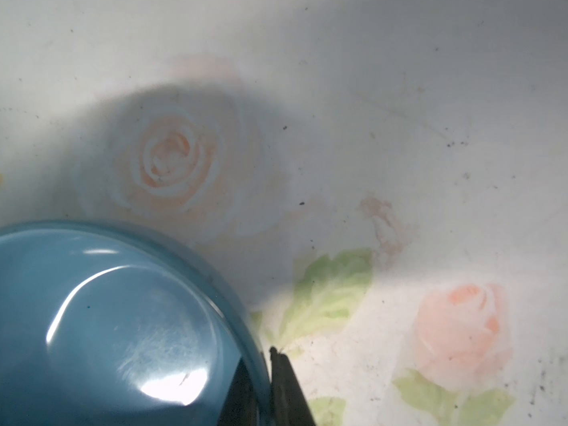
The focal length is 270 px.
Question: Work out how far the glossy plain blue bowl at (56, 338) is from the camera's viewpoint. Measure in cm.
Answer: Approx. 10.5 centimeters

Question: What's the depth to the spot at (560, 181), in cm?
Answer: Approx. 12.4 centimeters

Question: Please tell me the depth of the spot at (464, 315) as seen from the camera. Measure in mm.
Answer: Approx. 132 millimeters

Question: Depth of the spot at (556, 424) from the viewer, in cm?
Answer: Approx. 14.2 centimeters

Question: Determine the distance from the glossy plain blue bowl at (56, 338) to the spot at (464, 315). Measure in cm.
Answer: Approx. 17.9 centimeters

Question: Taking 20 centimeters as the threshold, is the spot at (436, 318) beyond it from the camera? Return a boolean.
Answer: False

